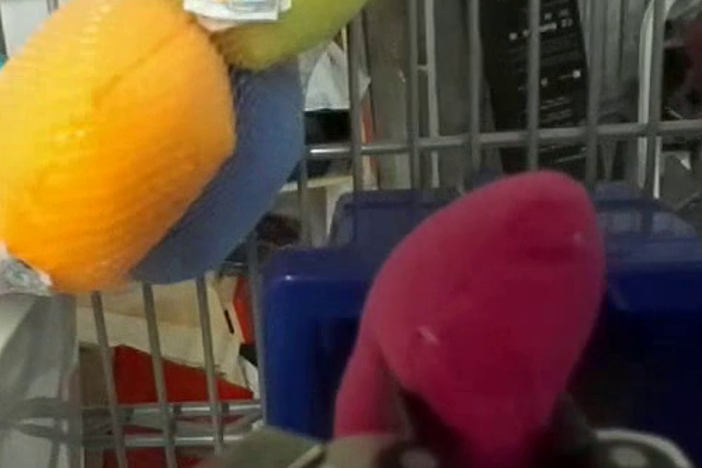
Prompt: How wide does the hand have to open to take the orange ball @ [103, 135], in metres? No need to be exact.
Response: The orange ball @ [103, 135]: about 0.08 metres.

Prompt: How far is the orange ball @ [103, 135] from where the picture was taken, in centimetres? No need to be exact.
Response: The orange ball @ [103, 135] sits about 24 centimetres away.

